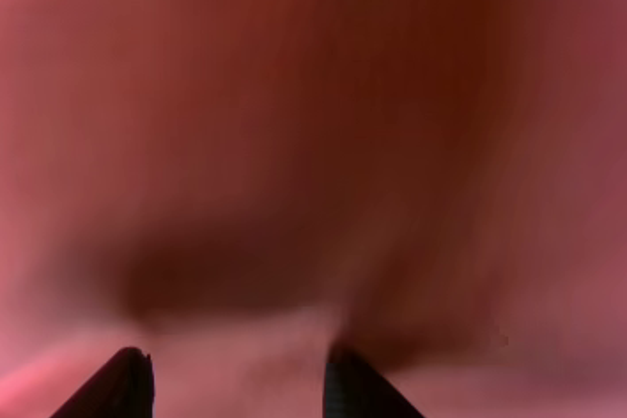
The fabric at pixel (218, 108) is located 5 cm from the end effector's fingertips.
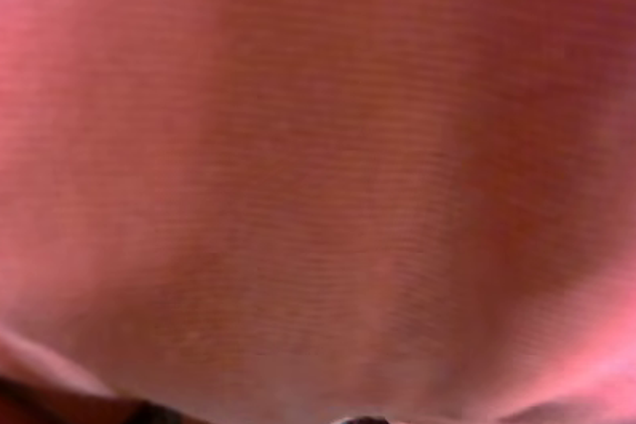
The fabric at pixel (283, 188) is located 5 cm from the end effector's fingertips.
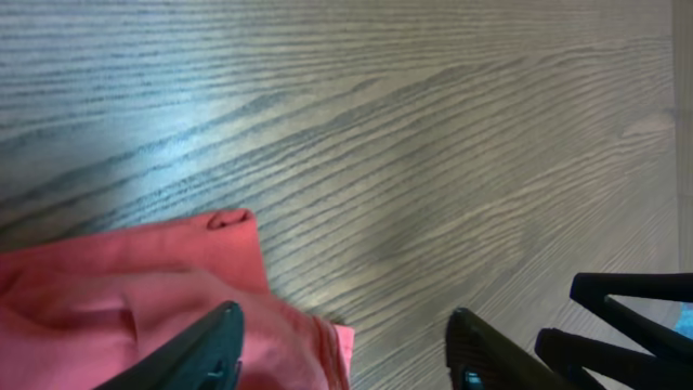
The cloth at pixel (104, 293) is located 10 cm from the end effector's fingertips.
